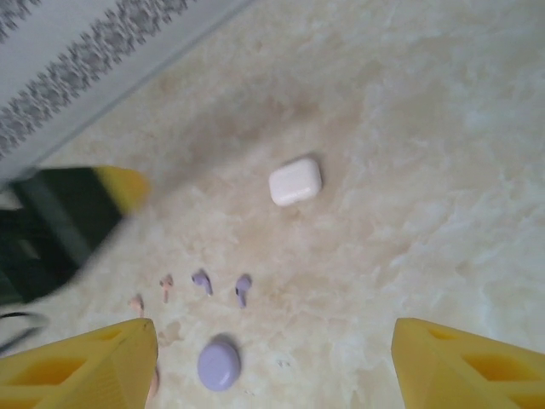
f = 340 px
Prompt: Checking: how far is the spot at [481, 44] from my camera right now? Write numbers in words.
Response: Thirteen inches

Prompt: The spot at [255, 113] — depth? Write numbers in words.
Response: Seventeen inches

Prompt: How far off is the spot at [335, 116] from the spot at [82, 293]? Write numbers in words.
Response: Eighteen inches

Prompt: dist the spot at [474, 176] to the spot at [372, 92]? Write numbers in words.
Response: Six inches

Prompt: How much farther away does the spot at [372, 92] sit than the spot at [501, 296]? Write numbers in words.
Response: Four inches

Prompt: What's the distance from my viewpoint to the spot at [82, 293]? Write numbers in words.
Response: Twenty-one inches

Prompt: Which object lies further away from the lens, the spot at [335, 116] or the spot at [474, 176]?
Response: The spot at [335, 116]

